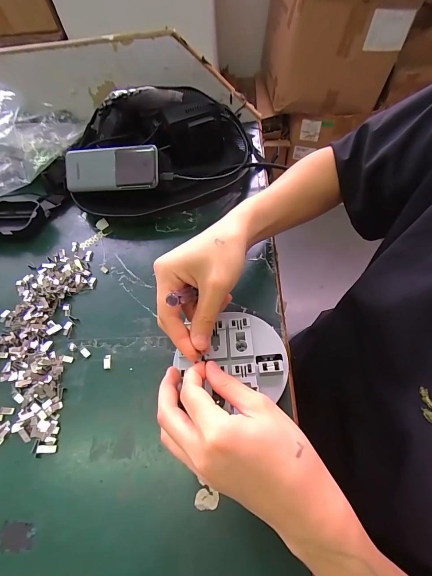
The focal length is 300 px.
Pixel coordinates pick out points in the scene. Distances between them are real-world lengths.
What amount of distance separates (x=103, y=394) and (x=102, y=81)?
0.47m

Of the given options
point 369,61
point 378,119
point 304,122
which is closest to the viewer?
point 378,119

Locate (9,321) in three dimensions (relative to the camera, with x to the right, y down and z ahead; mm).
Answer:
(-229, 37, 334)

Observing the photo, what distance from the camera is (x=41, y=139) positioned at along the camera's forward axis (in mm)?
447

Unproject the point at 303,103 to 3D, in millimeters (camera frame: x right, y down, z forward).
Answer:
(357, -756, 1193)

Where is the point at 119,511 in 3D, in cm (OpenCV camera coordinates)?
(-7.5, 17.4, 23.6)

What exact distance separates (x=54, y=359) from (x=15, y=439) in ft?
0.24

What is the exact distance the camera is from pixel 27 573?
220mm

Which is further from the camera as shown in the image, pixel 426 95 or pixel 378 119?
pixel 378 119

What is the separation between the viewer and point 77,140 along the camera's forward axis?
0.47 metres

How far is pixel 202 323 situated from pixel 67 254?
0.24 metres

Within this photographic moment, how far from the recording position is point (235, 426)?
19.1 cm

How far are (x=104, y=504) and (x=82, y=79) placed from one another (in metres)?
0.56

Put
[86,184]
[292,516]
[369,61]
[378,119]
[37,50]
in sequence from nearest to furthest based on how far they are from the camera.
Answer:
[292,516]
[378,119]
[86,184]
[37,50]
[369,61]

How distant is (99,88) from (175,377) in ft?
1.57

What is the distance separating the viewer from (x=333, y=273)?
122.6 centimetres

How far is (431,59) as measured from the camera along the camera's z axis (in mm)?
1165

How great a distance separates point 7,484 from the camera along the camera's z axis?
25.1 cm

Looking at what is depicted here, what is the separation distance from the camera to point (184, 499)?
23.4 cm

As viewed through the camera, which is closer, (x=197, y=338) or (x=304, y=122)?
(x=197, y=338)

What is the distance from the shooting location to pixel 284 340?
0.978 feet

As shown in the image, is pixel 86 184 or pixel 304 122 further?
pixel 304 122

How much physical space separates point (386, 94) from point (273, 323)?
1413mm
